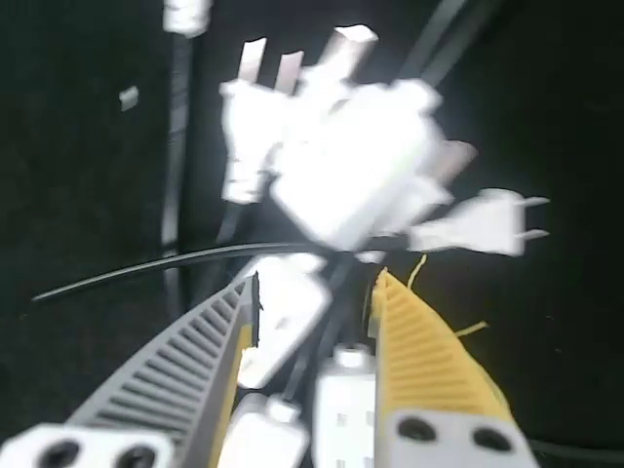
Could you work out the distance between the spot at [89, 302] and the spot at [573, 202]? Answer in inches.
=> 7.3 inches.
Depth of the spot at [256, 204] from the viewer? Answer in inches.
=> 6.4 inches.
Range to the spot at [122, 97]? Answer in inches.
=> 6.1 inches.
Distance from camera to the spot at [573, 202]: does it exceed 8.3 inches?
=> No.
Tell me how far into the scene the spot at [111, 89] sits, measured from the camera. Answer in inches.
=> 6.0 inches.
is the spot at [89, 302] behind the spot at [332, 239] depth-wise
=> Yes.
